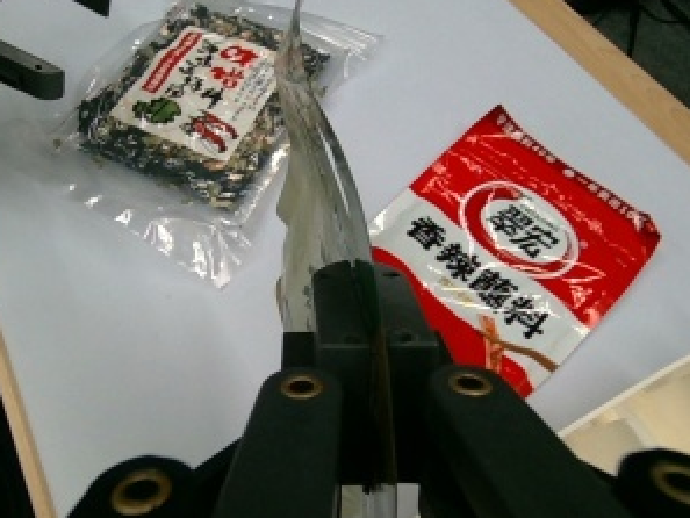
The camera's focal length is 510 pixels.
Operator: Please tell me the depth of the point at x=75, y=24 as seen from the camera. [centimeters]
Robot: 43.0
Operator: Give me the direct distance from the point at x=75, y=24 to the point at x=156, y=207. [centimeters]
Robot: 21.7
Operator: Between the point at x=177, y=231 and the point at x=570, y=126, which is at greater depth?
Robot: point at x=570, y=126
